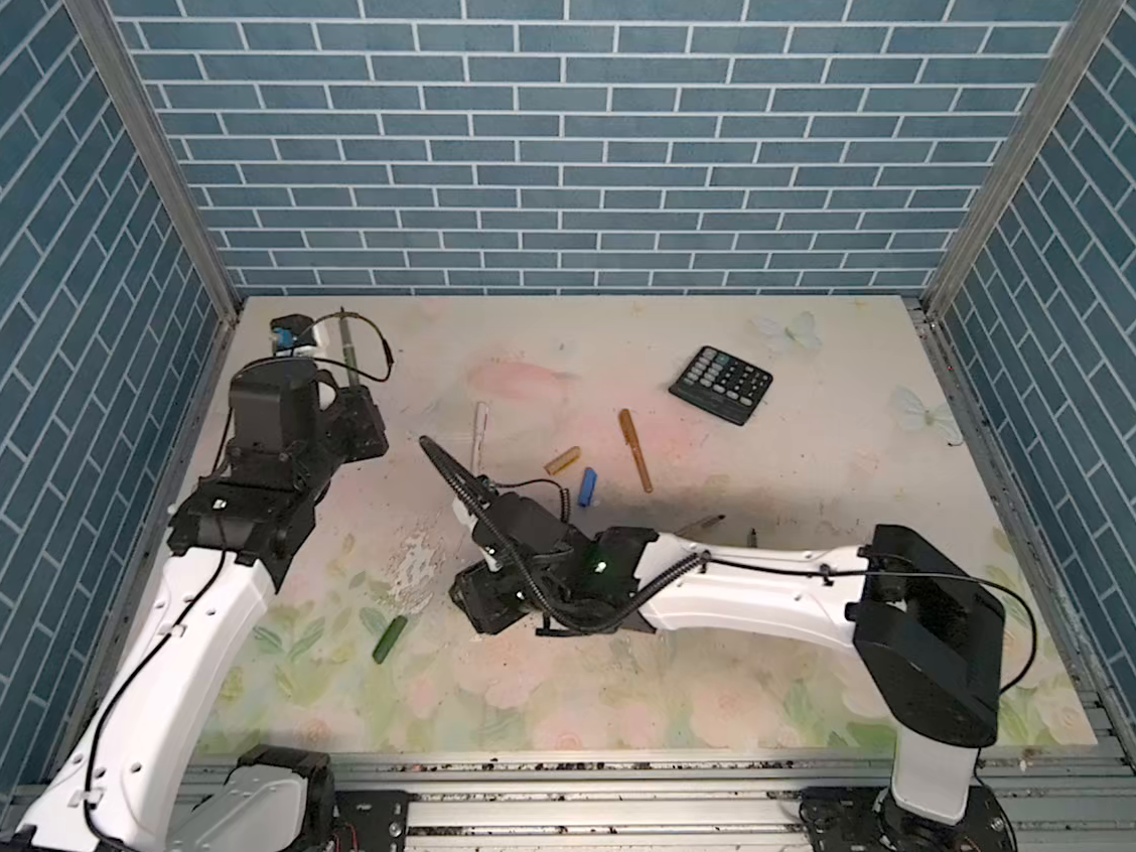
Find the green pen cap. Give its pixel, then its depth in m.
(383, 645), 0.871 m
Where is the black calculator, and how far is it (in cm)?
(728, 386), 110.0 cm
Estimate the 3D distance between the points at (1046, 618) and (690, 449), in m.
0.481
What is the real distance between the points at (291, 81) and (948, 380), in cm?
107.5
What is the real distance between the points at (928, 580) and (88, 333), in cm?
93.2
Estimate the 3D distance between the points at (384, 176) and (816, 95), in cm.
61.4
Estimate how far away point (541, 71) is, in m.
0.958
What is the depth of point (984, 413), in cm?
115.8
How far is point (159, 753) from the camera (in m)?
0.421
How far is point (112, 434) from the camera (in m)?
0.946
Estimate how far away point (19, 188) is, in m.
0.786
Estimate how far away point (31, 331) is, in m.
0.801
